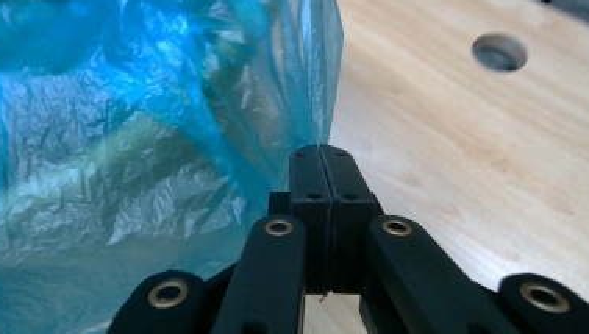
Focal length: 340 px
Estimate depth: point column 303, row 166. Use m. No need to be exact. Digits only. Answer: 0.10
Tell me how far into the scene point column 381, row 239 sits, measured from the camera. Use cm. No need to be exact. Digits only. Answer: 7
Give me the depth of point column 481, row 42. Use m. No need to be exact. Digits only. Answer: 0.34
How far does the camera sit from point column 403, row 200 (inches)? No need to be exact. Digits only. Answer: 11
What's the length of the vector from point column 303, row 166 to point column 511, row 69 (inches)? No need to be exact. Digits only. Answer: 12
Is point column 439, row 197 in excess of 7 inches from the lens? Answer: Yes
